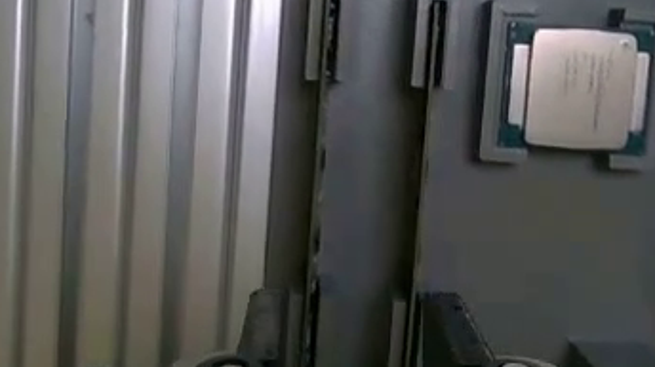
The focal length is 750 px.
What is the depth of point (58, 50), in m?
0.282
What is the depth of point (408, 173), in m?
0.278
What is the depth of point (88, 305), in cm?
28.9
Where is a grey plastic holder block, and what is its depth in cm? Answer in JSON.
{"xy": [564, 246], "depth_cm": 28.1}
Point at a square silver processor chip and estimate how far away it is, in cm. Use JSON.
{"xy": [581, 107], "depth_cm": 26.3}
